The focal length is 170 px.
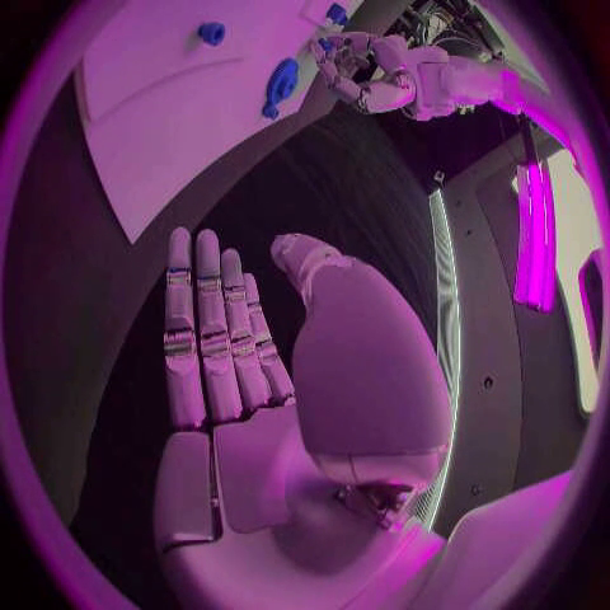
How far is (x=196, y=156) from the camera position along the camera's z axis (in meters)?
0.145

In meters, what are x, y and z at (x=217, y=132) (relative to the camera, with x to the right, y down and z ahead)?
(-0.101, -0.168, 0.153)

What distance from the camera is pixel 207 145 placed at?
5.94 inches

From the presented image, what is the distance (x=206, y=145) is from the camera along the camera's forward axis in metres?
0.149

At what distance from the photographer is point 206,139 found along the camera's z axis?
0.144 m

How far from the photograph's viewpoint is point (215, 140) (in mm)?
157

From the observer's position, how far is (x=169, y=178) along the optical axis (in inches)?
5.00

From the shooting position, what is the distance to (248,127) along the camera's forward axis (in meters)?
0.195

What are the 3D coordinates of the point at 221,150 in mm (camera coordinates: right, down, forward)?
(-105, -164, 177)

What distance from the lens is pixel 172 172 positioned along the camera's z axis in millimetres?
126

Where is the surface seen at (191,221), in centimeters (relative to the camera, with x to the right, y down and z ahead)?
(-17.9, -10.9, 23.2)

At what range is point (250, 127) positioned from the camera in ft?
0.656
